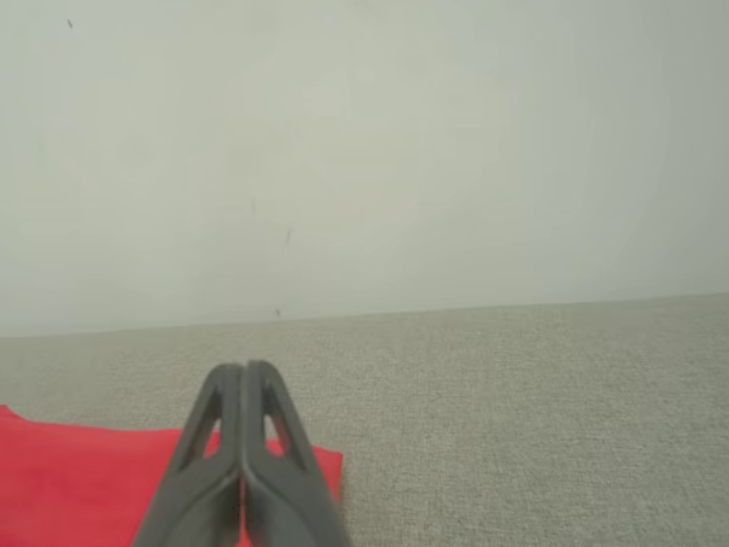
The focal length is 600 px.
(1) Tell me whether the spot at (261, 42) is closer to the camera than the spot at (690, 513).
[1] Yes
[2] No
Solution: [2] No
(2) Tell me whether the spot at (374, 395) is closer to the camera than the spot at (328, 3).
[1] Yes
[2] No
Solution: [1] Yes
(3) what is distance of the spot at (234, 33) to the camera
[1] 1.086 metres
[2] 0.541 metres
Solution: [2] 0.541 metres
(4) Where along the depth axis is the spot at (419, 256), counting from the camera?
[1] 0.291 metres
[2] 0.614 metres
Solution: [2] 0.614 metres
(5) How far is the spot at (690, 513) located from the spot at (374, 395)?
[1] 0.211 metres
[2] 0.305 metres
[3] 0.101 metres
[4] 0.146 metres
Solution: [4] 0.146 metres
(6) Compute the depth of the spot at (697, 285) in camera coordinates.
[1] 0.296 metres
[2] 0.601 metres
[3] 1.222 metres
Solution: [2] 0.601 metres
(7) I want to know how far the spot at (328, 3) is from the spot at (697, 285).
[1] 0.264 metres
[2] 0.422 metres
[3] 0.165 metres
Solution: [2] 0.422 metres
